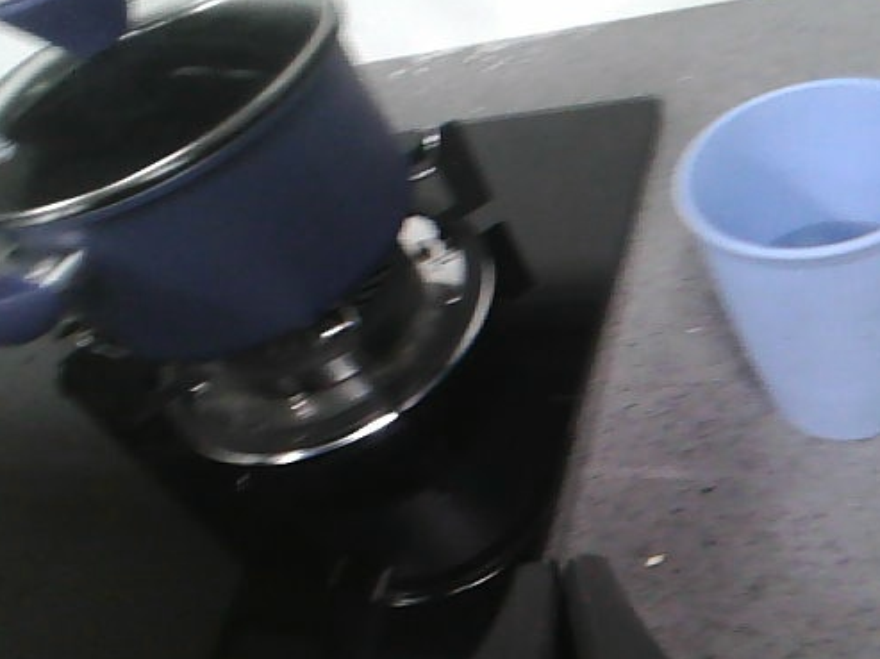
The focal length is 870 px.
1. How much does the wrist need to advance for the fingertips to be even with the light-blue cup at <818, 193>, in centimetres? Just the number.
21.0
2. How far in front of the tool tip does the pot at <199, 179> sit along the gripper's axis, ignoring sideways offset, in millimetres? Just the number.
187
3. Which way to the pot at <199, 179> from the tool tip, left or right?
left
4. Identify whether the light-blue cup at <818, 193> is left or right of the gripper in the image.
right
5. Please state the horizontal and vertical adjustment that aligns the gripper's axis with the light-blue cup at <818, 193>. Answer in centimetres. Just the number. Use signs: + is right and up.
(8.9, 2.7)
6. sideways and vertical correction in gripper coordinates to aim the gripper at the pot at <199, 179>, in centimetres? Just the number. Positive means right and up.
(-11.5, 3.5)
